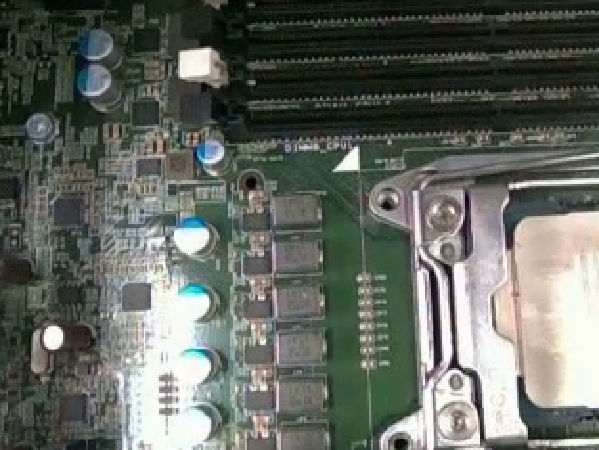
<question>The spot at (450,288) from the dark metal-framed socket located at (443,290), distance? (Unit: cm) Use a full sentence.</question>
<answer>distance from the spot at (450,288) to the dark metal-framed socket located at (443,290) is roughly 0.2 cm</answer>
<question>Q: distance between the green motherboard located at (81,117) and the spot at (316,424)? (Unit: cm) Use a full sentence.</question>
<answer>The estimated distance from the spot at (316,424) to the green motherboard located at (81,117) is 9.3 cm.</answer>
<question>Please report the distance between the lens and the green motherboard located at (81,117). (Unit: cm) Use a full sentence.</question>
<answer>Seen from the camera, the green motherboard located at (81,117) lies at a depth of 19.2 cm.</answer>
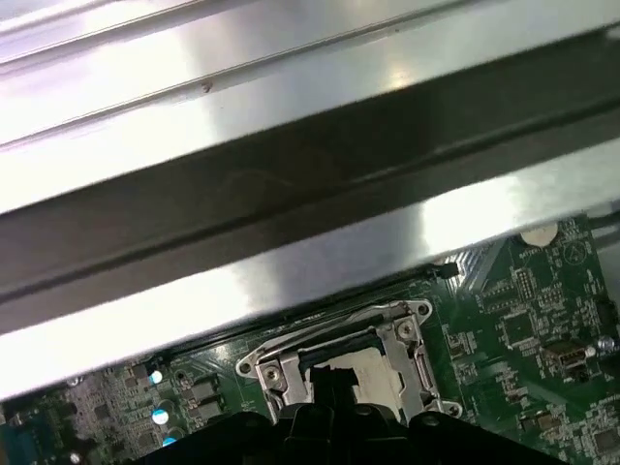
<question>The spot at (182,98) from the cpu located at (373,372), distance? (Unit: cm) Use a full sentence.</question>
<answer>distance from the spot at (182,98) to the cpu located at (373,372) is roughly 17.7 cm</answer>
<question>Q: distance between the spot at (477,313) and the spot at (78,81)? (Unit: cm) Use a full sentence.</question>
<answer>The estimated distance from the spot at (78,81) to the spot at (477,313) is 24.8 cm.</answer>
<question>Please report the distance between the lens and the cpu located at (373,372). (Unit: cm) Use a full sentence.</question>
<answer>Seen from the camera, the cpu located at (373,372) lies at a depth of 18.8 cm.</answer>
